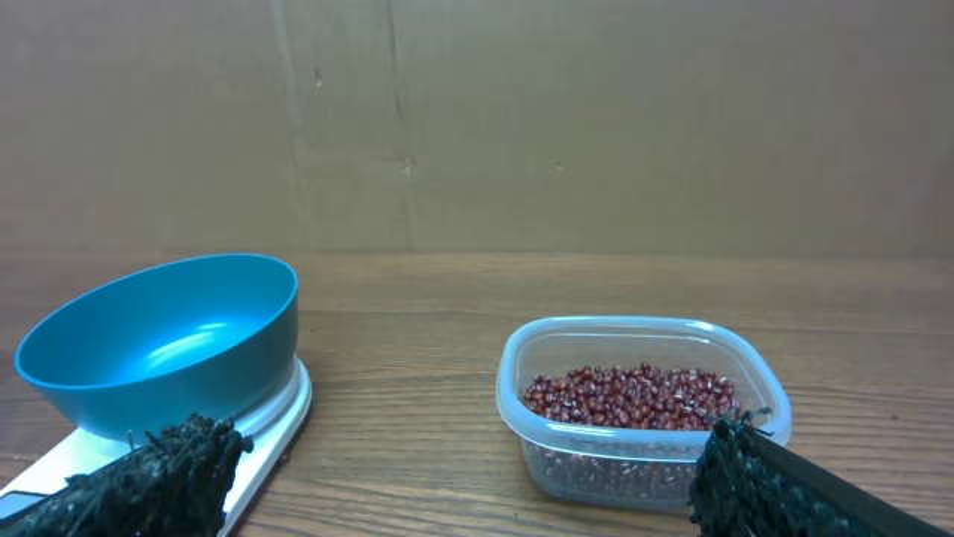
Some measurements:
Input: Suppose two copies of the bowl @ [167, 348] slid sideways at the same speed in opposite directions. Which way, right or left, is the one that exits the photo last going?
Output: right
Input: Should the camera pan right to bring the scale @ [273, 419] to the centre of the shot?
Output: no
